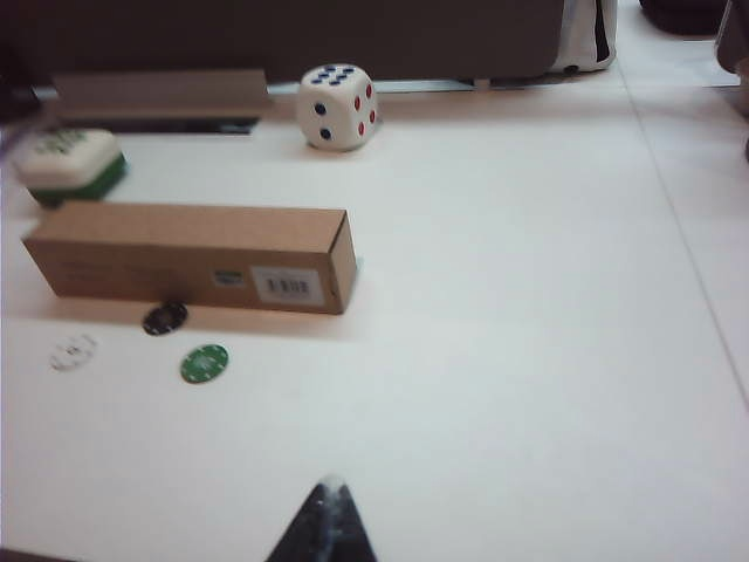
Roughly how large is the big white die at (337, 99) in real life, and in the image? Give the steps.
Physical span ~ 11.2 cm
Edge pixels: (337, 63), (337, 150)
Span in the image = 150 - 63 = 87 px
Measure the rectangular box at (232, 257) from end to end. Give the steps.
Physical span ~ 29.8 cm
Edge pixels: (29, 251), (354, 262)
Span in the image = sqrt((354 - 29)**2 + (262 - 251)**2) = 325 px
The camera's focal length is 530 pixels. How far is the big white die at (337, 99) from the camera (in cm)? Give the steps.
Distance = focal length * physical span / span in the image = 530 * 11.2 / 87 = 68.2 cm
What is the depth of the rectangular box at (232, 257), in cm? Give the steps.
Distance = focal length * physical span / span in the image = 530 * 29.8 / 325 = 48.6 cm
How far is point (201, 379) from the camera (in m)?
0.424
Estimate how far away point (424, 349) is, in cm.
42.6
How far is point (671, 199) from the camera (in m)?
0.546
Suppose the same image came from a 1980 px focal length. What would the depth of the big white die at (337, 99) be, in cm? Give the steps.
Distance = focal length * physical span / span in the image = 1980 * 11.2 / 87 = 254.9 cm
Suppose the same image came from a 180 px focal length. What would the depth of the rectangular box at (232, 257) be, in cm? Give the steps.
Distance = focal length * physical span / span in the image = 180 * 29.8 / 325 = 16.5 cm
